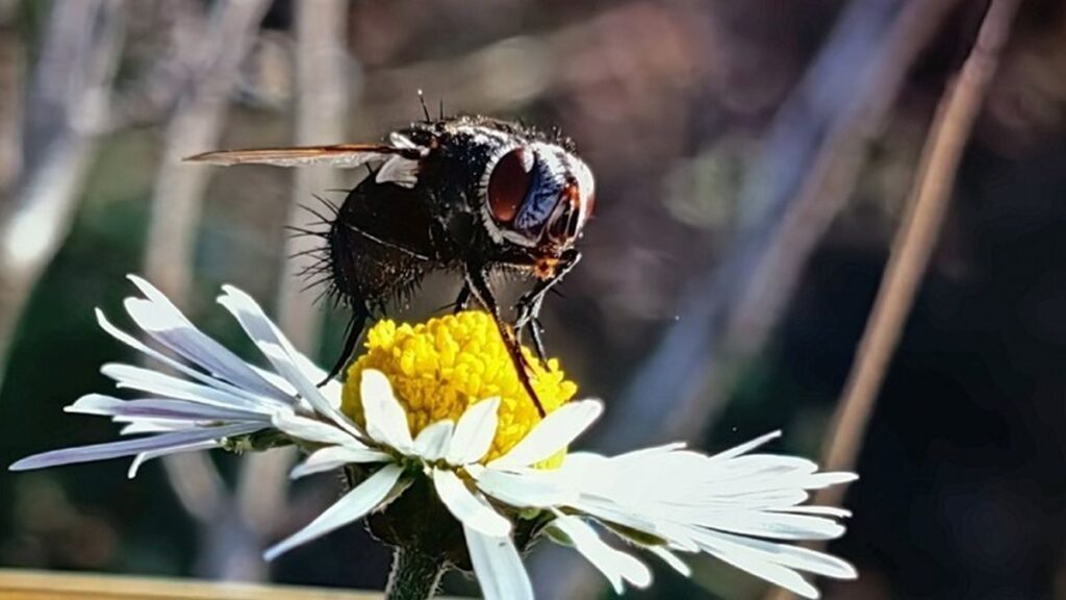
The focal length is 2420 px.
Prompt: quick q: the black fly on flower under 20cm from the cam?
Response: yes

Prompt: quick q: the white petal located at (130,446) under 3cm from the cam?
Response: no

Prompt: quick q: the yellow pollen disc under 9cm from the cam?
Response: yes

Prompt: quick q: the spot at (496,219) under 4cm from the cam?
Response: no

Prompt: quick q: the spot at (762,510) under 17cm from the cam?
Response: yes

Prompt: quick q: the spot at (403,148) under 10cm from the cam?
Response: yes

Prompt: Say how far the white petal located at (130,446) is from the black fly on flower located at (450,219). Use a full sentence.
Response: The actual distance between the white petal located at (130,446) and the black fly on flower located at (450,219) is close to 1.4cm.

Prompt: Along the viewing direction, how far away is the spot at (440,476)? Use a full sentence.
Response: The estimated depth of the spot at (440,476) from the camera is 6.7cm.

